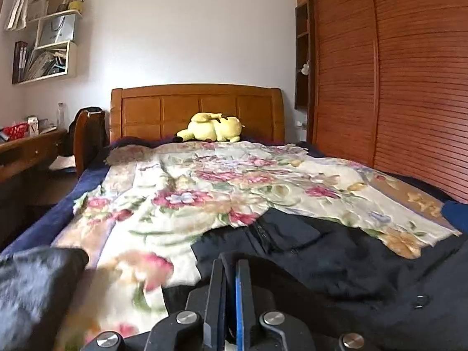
Operator: I need to know which of the yellow plush toy at (215, 127) and the floral blanket at (137, 227) is farther from the camera. Tell me briefly.
Robot: It's the yellow plush toy.
Operator: So how long's the yellow plush toy at (215, 127)? Tell me briefly.
Robot: 0.36 m or so.
Operator: From the camera, how far is the wooden headboard at (151, 113)? Tell me briefly.
Robot: About 1.75 m.
